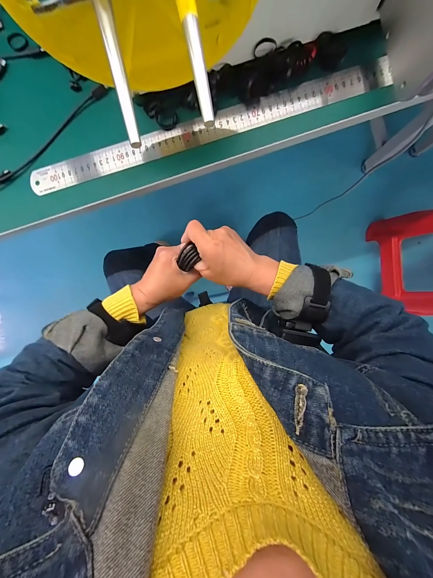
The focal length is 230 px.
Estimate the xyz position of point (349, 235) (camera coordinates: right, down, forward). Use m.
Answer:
(0.651, -0.261, 1.136)

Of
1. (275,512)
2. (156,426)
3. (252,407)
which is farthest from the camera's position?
(252,407)

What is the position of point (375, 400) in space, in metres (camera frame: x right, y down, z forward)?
(0.115, 0.080, 0.168)

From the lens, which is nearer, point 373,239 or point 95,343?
point 95,343

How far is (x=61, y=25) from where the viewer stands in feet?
0.62

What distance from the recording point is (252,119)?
320mm

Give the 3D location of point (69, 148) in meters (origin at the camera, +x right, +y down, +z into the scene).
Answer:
(-0.222, -0.212, 0.352)

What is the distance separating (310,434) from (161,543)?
9.7 cm

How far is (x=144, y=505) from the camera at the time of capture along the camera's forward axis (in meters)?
0.12

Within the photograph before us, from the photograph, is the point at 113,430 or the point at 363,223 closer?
the point at 113,430

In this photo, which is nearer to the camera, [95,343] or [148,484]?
[148,484]

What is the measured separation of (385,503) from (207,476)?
0.10 m

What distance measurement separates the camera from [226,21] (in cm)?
20.7

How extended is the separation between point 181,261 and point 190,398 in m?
0.17

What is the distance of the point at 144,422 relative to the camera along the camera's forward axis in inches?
5.76

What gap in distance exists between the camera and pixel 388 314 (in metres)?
0.26

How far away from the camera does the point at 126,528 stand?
11.1 cm

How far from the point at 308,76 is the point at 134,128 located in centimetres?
29.3

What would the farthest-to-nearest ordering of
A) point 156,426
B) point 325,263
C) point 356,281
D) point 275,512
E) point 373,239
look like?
point 325,263 > point 356,281 > point 373,239 > point 156,426 > point 275,512

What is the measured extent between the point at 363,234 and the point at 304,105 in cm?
95.1

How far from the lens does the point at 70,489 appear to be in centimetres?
12.3

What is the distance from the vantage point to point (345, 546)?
4.51 inches
